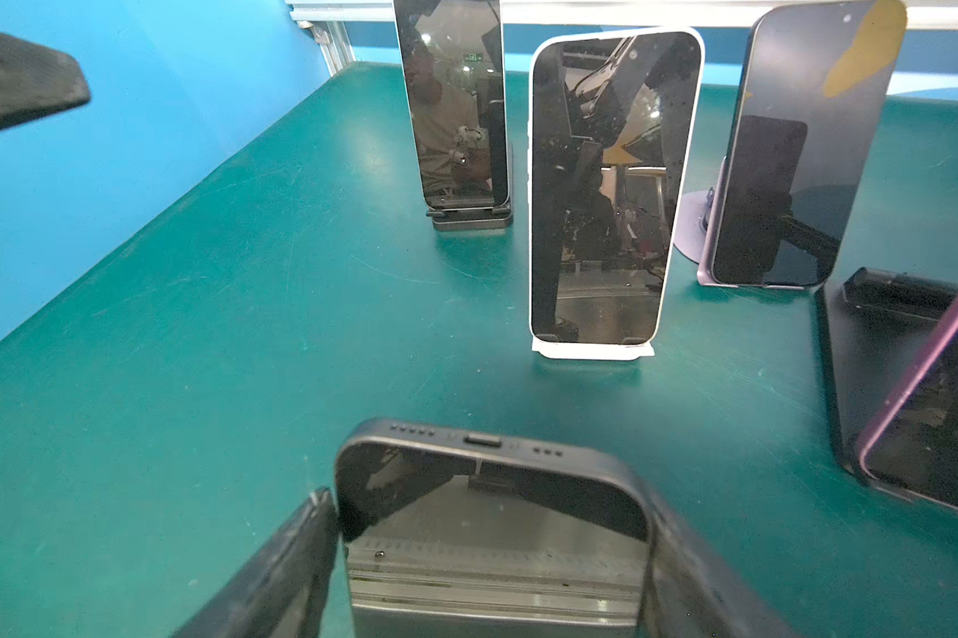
Operator: A rangefinder aimed at the white-framed phone at (608, 183) accidentally measured the dark phone at (491, 540) instead. Is the resulting reading for the white-framed phone at (608, 183) too low or too high?
Robot: too low
Operator: If the white-framed phone at (608, 183) and the dark phone at (491, 540) swapped places, would the white-framed phone at (608, 183) end up closer to the camera than it is now?
Robot: yes
